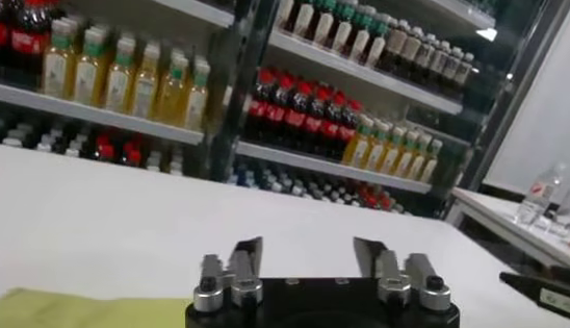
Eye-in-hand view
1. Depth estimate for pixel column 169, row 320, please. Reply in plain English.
The camera is 30.0 centimeters from pixel column 169, row 320.
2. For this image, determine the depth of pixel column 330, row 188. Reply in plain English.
Close to 143.7 centimeters.
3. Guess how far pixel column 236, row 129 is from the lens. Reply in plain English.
Roughly 99.6 centimeters from the viewpoint.
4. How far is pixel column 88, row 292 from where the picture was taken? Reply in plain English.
It's roughly 29.8 centimeters from the lens.
